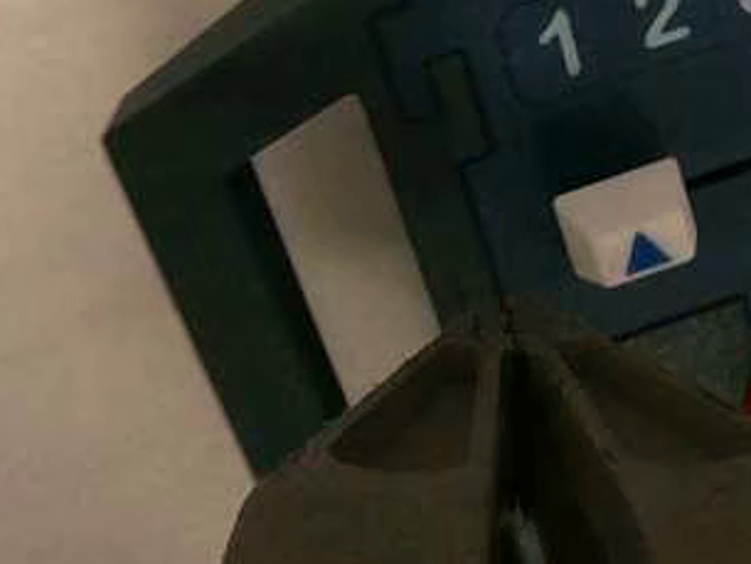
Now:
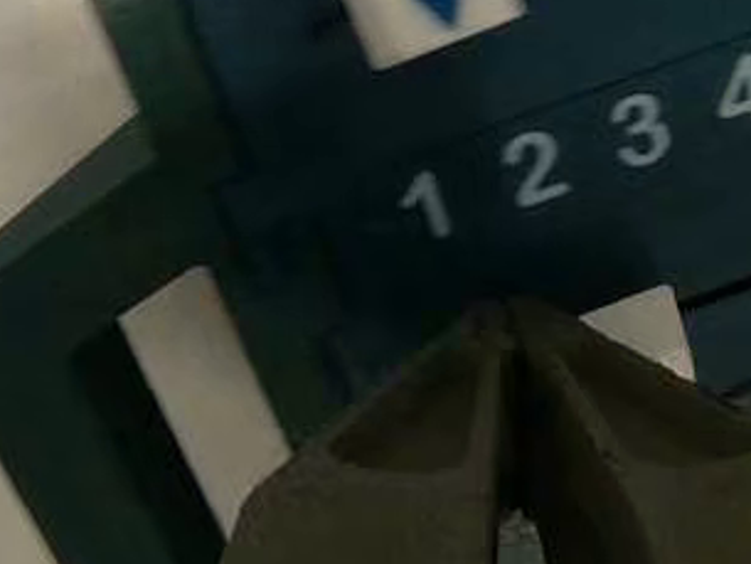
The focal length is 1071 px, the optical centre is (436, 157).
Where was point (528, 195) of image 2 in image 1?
[654, 37]
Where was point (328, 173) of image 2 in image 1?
[475, 9]
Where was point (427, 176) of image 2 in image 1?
[563, 14]
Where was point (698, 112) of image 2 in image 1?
out of view
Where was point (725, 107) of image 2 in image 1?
out of view
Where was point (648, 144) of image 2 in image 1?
out of view
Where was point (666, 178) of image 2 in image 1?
out of view
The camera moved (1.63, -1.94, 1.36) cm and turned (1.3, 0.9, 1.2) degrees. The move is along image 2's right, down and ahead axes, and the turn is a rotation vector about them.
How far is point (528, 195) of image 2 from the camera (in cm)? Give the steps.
Match in image 1: (654, 37)
Lens distortion: small
Without the rotation = (654, 37) rotated by (-1.3, -0.9, -1.2) degrees = (634, 58)
Parallax in y = 58 - 195 = -137 px
Pixels from centre = 58 - 157 = -99 px
Depth = (focal length × move down - pixels from centre × move ahead) / parallax = (1071 × (-1.94) - (-99) × 1.36) / (-137) = (-2077.74 - (-134.64)) / (-137) = -1943.1 / (-137) = 14.2 cm
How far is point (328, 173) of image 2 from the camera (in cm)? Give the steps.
Match in image 1: (475, 9)
Lens distortion: small
Without the rotation = (475, 9) rotated by (-1.3, -0.9, -1.2) degrees = (455, 33)
Parallax in y = 33 - 173 = -140 px
Pixels from centre = 33 - 157 = -124 px
Depth = (focal length × move down - pixels from centre × move ahead) / parallax = (1071 × (-1.94) - (-124) × 1.36) / (-140) = (-2077.74 - (-168.64)) / (-140) = -1909.1 / (-140) = 13.6 cm
